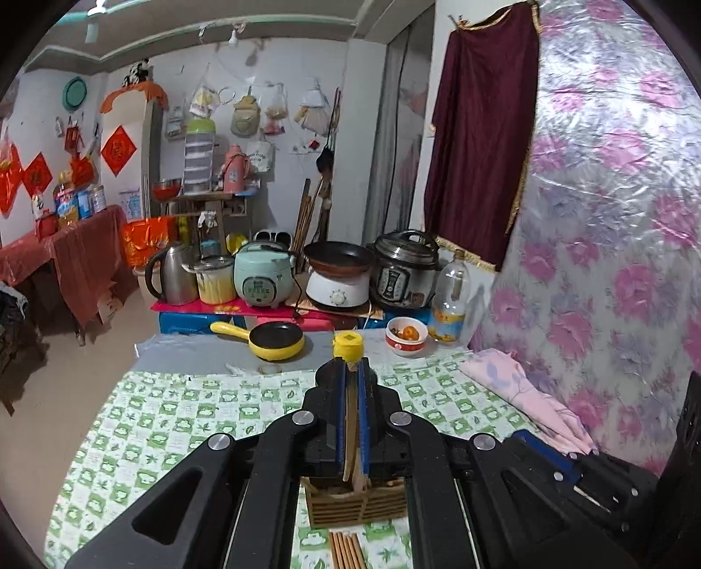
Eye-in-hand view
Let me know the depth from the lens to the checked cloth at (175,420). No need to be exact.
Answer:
41 centimeters
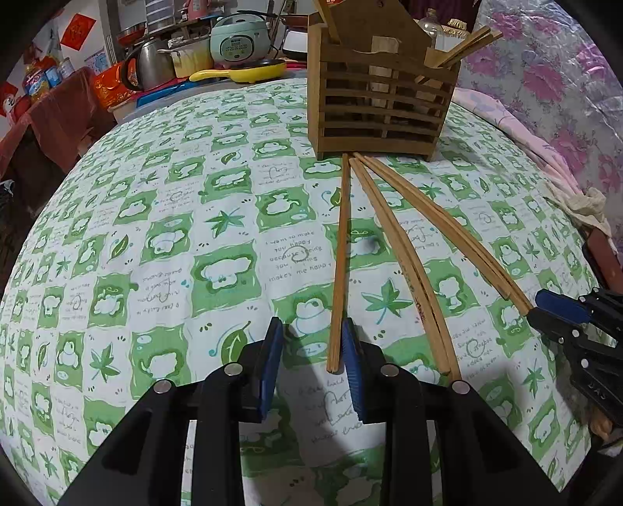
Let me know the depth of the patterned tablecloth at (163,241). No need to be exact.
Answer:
16 centimeters
